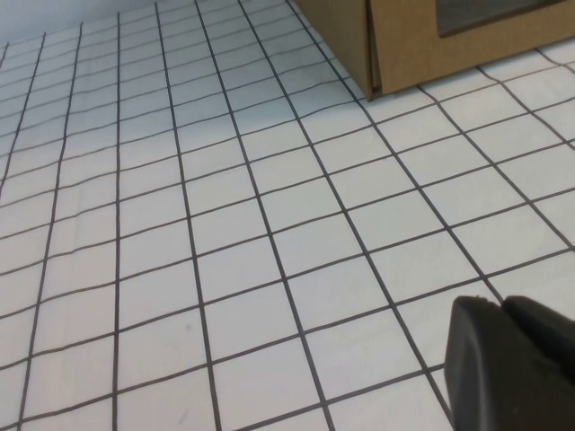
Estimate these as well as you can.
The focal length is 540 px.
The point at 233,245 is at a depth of 320 mm.
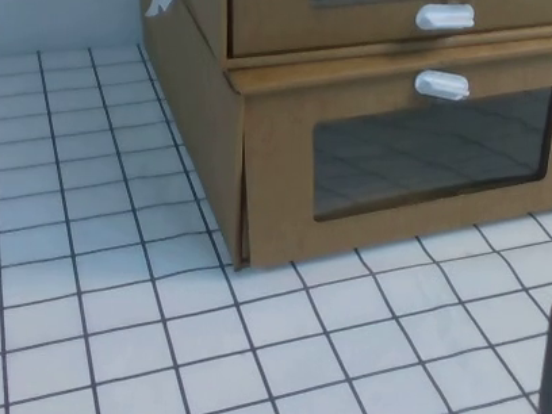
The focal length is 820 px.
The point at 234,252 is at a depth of 539 mm.
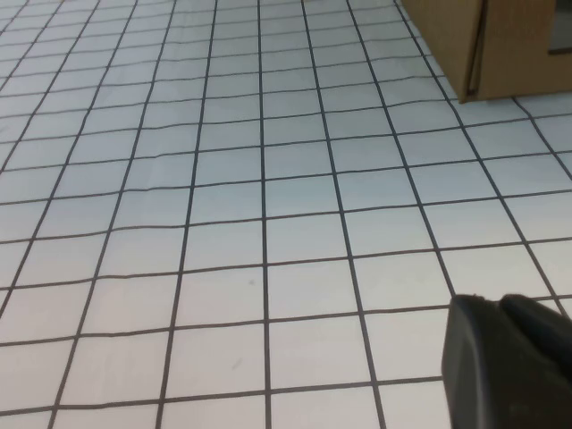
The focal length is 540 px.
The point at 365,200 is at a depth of 327 mm.
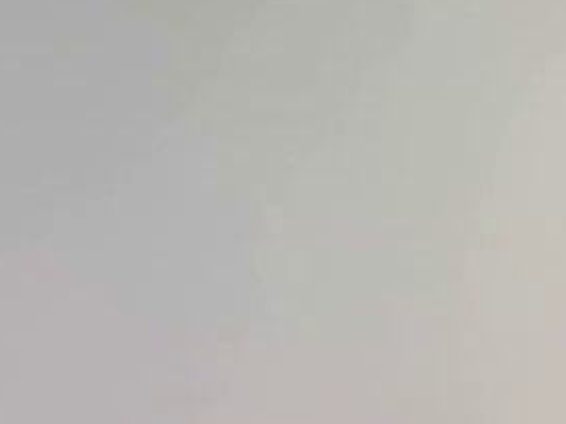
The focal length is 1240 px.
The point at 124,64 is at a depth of 426 mm.
